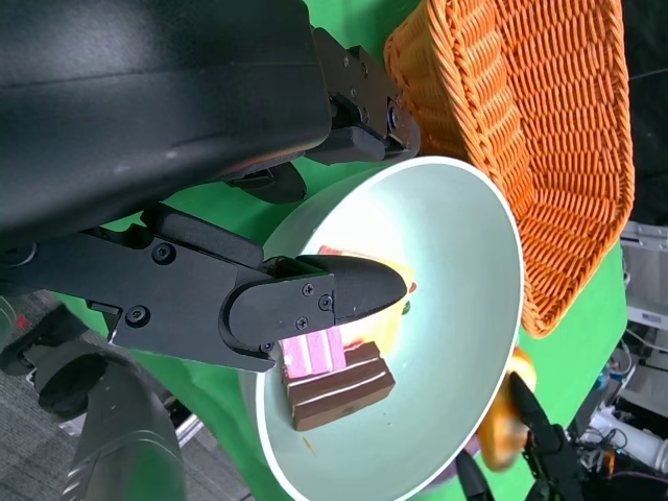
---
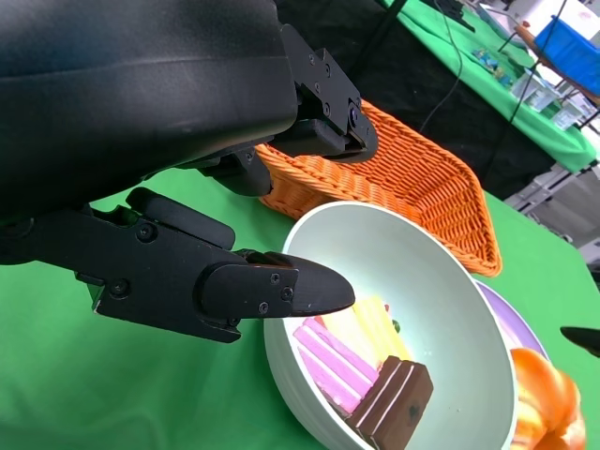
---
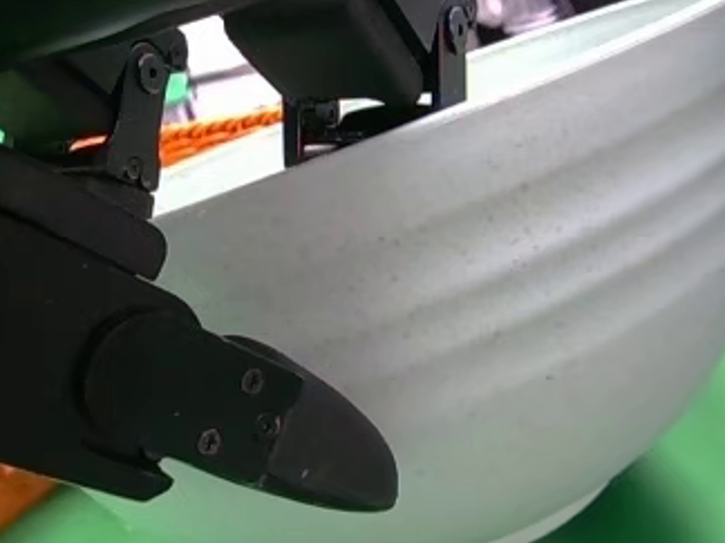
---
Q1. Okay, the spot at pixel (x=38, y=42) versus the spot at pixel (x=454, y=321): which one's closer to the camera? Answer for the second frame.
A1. The spot at pixel (x=38, y=42).

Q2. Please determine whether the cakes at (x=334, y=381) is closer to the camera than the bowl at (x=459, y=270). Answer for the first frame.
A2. Yep.

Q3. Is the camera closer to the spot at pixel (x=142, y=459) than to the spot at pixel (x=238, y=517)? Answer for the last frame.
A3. Yep.

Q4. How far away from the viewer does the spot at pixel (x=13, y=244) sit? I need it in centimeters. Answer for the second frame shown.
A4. 7.7 cm.

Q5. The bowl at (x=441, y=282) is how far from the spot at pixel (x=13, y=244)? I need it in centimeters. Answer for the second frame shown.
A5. 32.9 cm.

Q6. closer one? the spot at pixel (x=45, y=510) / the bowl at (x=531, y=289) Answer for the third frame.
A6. The bowl at (x=531, y=289).

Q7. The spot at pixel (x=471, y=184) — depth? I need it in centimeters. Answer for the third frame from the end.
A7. 24.3 cm.

